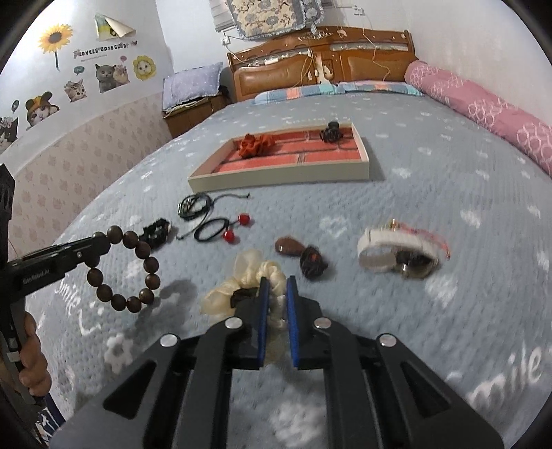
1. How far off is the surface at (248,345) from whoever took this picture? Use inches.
Approx. 2.8 in.
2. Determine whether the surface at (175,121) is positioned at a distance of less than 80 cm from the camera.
No.
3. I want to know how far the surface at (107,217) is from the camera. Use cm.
Approx. 42.0 cm.
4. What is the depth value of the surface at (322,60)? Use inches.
Approx. 55.5 in.
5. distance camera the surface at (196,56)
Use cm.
Approx. 162.8 cm.
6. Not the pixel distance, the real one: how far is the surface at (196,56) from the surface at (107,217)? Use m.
Approx. 2.222 m.
